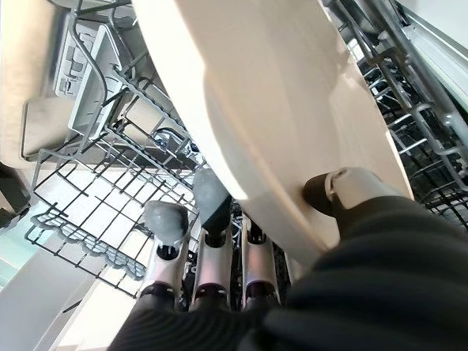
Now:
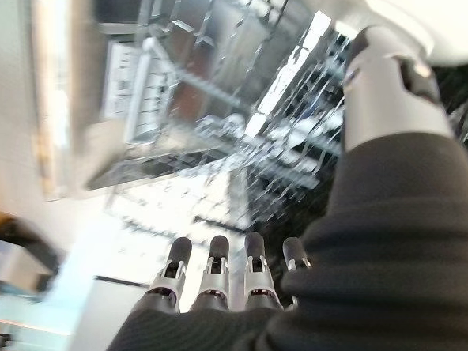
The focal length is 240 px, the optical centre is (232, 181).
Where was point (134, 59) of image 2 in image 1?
[90, 43]
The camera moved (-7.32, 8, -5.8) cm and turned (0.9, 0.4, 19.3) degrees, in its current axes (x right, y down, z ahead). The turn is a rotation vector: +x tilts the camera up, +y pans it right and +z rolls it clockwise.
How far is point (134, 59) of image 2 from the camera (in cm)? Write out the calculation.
Match in image 1: (90, 43)
Lens distortion: small
With the camera's turn undone = (90, 43) rotated by (-0.9, -0.4, -19.3) degrees = (52, 102)
Parallax in x = 52 - 134 = -82 px
Pixels from centre = 52 - 232 = -180 px
Depth = (focal length · move right - pixels from centre · move ahead) / parallax = (240 · (-7.32) - (-180) · (-5.8)) / (-82) = (-1756.8 - 1044) / (-82) = -2800.8 / (-82) = 34.2 cm
